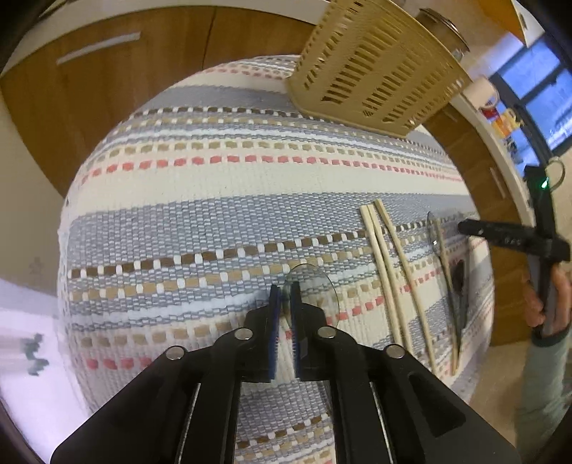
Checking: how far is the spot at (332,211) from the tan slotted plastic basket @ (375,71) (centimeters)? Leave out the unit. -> 13.9
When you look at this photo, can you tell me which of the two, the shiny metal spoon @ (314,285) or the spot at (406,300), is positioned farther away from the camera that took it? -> spot at (406,300)
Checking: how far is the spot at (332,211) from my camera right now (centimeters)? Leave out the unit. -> 16.7
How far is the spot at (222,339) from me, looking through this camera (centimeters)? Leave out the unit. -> 7.4
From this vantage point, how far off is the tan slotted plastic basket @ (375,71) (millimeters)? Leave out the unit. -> 144
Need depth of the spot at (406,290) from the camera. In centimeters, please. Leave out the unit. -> 17.3
